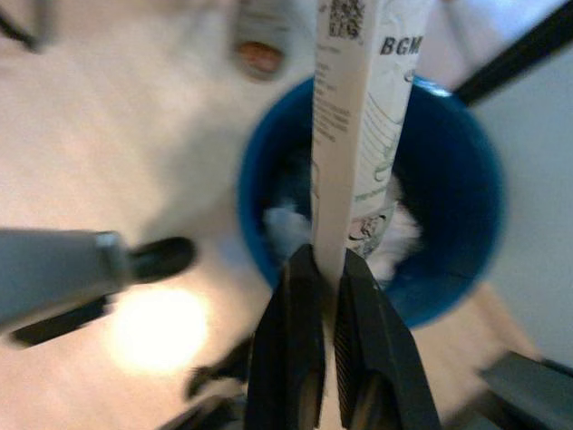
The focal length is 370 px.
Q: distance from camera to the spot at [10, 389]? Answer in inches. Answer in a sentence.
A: The camera sees the spot at [10, 389] at a depth of 22.2 inches.
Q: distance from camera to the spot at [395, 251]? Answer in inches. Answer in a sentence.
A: The camera sees the spot at [395, 251] at a depth of 19.6 inches.
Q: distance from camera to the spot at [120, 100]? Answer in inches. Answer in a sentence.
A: The camera sees the spot at [120, 100] at a depth of 24.5 inches.
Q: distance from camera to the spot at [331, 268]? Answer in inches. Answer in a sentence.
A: The camera sees the spot at [331, 268] at a depth of 3.3 inches.
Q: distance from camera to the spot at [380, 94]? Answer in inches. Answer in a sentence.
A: The camera sees the spot at [380, 94] at a depth of 2.6 inches.
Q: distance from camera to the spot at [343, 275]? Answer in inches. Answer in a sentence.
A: The camera sees the spot at [343, 275] at a depth of 3.4 inches.
